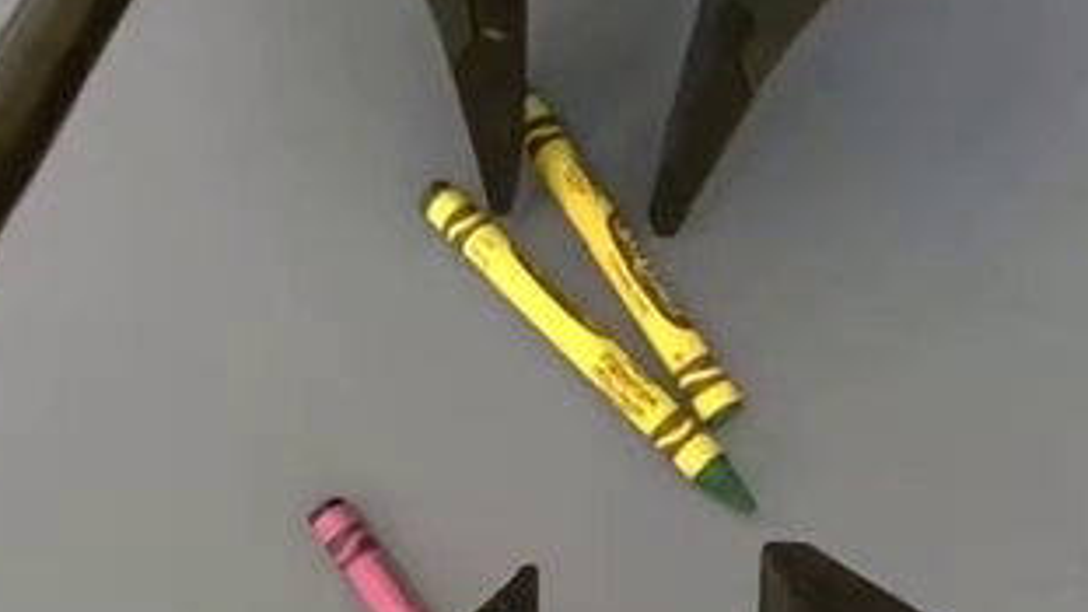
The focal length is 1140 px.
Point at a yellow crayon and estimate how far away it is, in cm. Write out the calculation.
Location: (456, 215)
Edge pixels: (430, 192), (752, 508)
Apparent span = √((752 - 430)² + (508 - 192)²) = 451 px
Actual span ≈ 9.1 cm
Depth = focal length · actual span / apparent span = 1140 · 9.1 / 451 = 23.0 cm
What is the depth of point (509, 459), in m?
0.225
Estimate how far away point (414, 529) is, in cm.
22.4
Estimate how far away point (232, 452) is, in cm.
23.2
